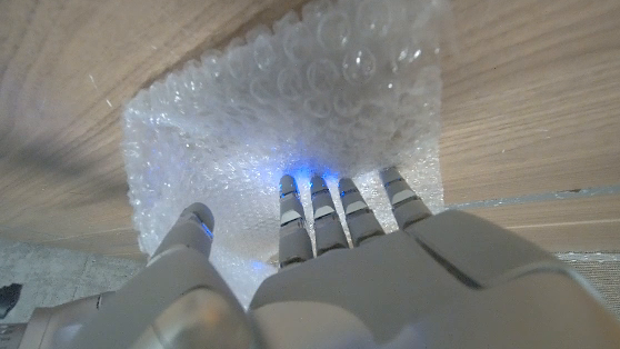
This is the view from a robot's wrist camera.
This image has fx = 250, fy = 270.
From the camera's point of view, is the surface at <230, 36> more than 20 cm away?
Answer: No.
